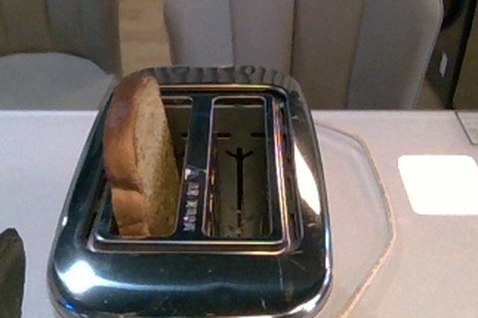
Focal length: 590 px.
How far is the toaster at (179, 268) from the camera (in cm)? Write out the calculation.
Physical span ≈ 14.2 cm
Edge pixels: (49, 268), (332, 268)
Span in the image = 332 - 49 = 283 px
Distance = focal length · physical span / span in the image = 590 · 14.2 / 283 = 29.6 cm
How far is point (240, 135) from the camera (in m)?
0.44
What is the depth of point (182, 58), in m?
1.06
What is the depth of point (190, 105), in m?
0.43
